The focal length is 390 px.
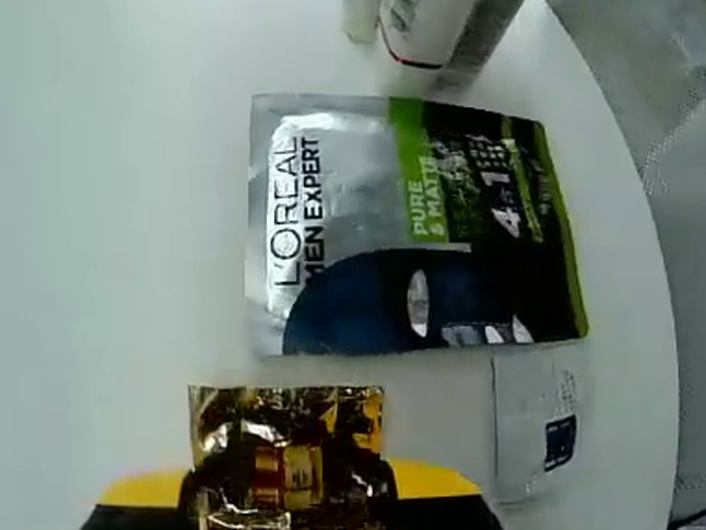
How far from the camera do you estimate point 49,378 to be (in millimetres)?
113

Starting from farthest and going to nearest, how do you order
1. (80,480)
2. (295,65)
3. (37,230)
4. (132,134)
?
(295,65), (132,134), (37,230), (80,480)

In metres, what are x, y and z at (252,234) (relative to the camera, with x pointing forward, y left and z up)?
(0.146, 0.038, 0.012)

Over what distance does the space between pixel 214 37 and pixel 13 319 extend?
0.172 m

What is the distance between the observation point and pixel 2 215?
125mm

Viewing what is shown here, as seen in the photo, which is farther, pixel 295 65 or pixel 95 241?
pixel 295 65

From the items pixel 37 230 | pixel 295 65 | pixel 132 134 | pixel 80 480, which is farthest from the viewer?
pixel 295 65

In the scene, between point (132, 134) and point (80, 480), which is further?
point (132, 134)

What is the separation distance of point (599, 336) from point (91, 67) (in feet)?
0.985

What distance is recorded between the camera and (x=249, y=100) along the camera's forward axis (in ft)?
0.542

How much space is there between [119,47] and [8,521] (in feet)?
0.809

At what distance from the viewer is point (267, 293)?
0.140m

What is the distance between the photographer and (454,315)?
5.98 inches

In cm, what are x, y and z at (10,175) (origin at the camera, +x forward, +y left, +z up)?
(13.1, 16.2, 4.8)

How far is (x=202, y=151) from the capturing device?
153 mm

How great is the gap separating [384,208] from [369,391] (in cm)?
7.5

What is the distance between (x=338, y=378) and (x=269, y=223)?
0.212 ft

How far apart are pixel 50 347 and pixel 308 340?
4.06 inches

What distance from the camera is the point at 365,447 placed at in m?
0.112

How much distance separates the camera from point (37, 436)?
0.104 meters

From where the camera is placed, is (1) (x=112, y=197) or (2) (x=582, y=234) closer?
(1) (x=112, y=197)

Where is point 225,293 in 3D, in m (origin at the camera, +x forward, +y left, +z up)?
(0.138, 0.047, -0.010)

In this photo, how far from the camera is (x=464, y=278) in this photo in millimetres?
157
